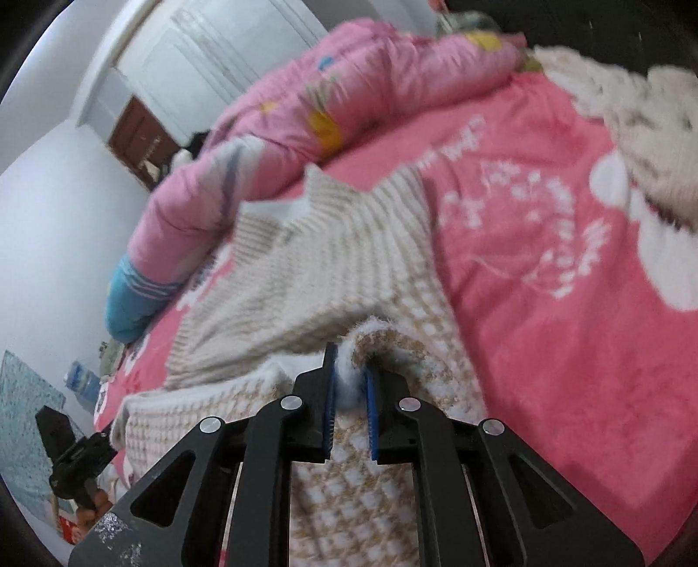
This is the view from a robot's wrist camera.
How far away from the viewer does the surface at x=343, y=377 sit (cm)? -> The camera is 9.8 centimeters from the surface at x=343, y=377.
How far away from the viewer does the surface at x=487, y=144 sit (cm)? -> The camera is 29.5 centimeters from the surface at x=487, y=144.
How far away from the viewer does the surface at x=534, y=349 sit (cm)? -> The camera is 13.1 centimeters from the surface at x=534, y=349.
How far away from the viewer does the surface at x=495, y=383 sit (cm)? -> The camera is 13.3 centimeters from the surface at x=495, y=383.
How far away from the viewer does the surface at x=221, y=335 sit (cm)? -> The camera is 28.8 centimeters from the surface at x=221, y=335.
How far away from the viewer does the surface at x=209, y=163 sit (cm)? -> The camera is 54.2 centimeters from the surface at x=209, y=163.
